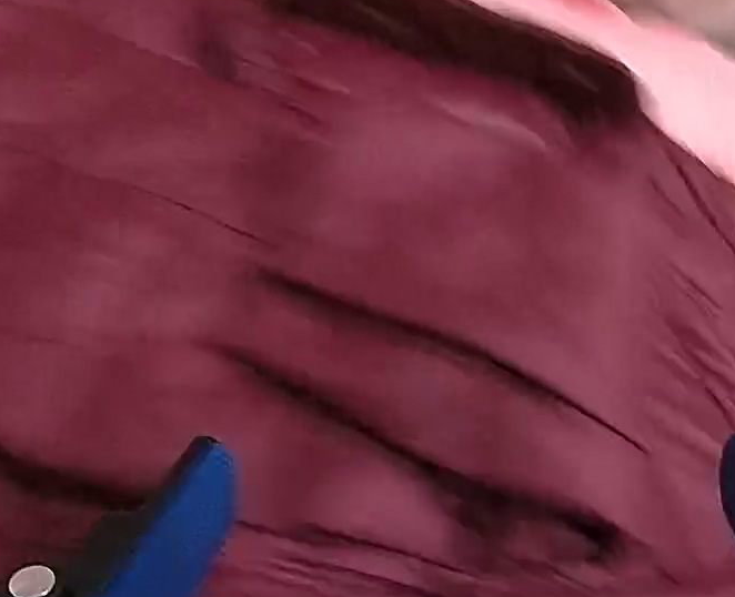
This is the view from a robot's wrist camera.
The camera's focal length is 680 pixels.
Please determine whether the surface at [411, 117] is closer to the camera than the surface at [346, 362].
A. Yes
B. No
B.
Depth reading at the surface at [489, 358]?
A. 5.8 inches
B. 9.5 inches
B.
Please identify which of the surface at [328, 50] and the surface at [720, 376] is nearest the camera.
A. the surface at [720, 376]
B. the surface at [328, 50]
A.
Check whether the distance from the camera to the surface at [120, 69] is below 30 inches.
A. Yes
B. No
A.
